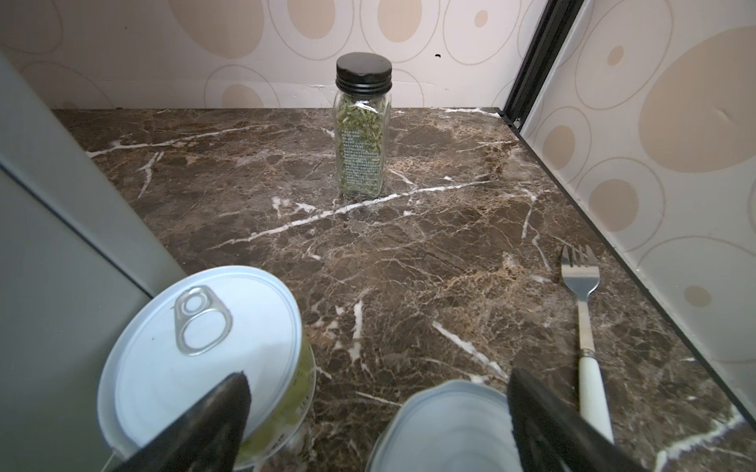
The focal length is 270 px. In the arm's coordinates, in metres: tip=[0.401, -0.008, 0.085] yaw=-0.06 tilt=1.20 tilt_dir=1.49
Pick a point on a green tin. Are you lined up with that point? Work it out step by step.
Green tin: pixel (196, 355)
Where the gripper would land if lowered vertically: (368, 422)
Offset right in the image ≈ -0.074 m
Offset up in the image ≈ 0.014 m
Image right, in the arm's axes = (cos(yaw), sin(yaw)) = (cos(-0.06), sin(-0.06)) = (0.998, -0.060)
Image up, in the arm's axes = (-sin(yaw), cos(yaw)) = (0.060, 0.998)
Move = offset right · image right + offset up · image up = -0.074 · (0.998, -0.060) + 0.014 · (0.060, 0.998) = (-0.073, 0.018) m
Goal = tip + move = (0.401, -0.008) + (-0.073, 0.018) = (0.328, 0.010) m
Distance to move = √((-0.073)² + 0.018²) = 0.075 m
Lined up (within 0.02 m)? 0.075 ≥ 0.02, so no
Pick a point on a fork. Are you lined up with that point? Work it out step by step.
Fork: pixel (585, 327)
Where the gripper would land if lowered vertically: (368, 422)
Offset right in the image ≈ 0.152 m
Offset up in the image ≈ 0.051 m
Image right, in the arm's axes = (cos(yaw), sin(yaw)) = (cos(-0.06), sin(-0.06)) = (0.998, -0.060)
Image up, in the arm's axes = (-sin(yaw), cos(yaw)) = (0.060, 0.998)
Move = offset right · image right + offset up · image up = 0.152 · (0.998, -0.060) + 0.051 · (0.060, 0.998) = (0.155, 0.042) m
Goal = tip + move = (0.401, -0.008) + (0.155, 0.042) = (0.556, 0.034) m
Distance to move = √(0.155² + 0.042²) = 0.161 m
Lined up (within 0.02 m)? 0.161 ≥ 0.02, so no
